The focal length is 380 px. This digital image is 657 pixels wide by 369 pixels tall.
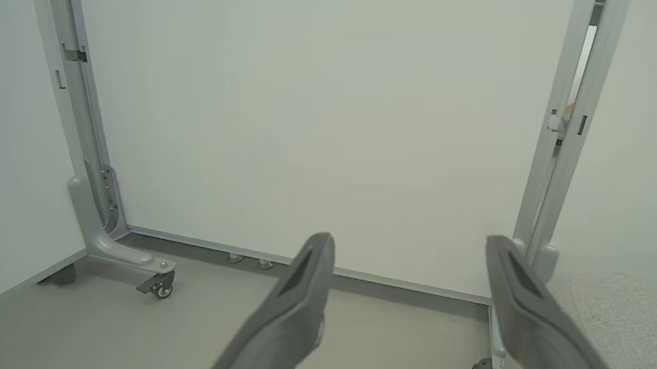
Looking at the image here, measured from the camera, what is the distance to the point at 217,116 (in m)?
0.88

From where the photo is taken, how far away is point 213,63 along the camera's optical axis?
83.9cm

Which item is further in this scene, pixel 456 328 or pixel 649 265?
pixel 456 328

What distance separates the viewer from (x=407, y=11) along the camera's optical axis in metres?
0.68

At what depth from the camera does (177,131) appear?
3.040 feet

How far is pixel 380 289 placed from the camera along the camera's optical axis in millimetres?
953

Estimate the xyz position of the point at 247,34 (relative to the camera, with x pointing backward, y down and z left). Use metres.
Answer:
(-0.794, -0.287, 0.152)

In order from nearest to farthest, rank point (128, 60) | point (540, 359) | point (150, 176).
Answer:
1. point (540, 359)
2. point (128, 60)
3. point (150, 176)

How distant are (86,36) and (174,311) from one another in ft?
2.04

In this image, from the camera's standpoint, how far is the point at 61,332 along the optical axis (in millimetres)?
829

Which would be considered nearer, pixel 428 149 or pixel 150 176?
pixel 428 149

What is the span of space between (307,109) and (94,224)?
0.56 metres

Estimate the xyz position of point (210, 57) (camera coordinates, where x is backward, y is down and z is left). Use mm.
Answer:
(-837, -252, 232)

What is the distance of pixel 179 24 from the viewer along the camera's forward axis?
0.84 m

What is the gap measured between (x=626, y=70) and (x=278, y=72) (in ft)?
2.07

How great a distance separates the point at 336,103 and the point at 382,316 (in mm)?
482

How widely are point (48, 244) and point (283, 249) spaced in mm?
473

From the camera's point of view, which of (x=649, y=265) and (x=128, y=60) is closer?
(x=649, y=265)

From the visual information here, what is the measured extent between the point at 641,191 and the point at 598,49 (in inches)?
10.75

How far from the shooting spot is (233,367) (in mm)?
71

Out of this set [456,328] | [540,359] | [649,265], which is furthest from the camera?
[456,328]

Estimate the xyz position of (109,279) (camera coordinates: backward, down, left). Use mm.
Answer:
(-995, 233, 522)

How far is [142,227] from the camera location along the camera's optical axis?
1.07 meters
